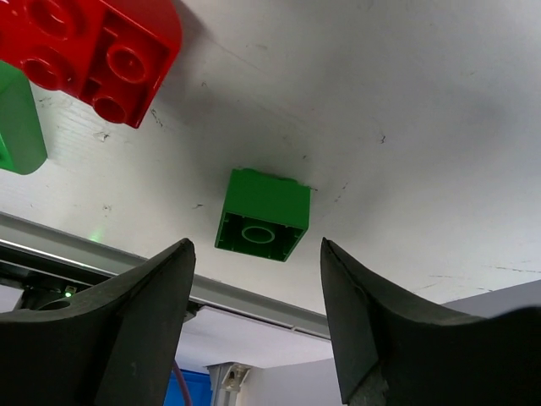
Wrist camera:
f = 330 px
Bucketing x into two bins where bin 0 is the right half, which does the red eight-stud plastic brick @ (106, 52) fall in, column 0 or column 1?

column 1

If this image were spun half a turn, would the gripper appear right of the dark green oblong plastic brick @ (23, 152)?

no

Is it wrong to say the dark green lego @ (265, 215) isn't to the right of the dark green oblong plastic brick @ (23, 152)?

yes

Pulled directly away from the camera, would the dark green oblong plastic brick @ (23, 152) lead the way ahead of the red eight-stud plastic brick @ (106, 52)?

yes

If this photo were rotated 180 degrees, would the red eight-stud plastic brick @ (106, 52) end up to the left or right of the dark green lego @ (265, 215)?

right

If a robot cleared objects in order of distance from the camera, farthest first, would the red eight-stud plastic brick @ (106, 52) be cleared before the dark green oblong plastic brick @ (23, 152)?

no

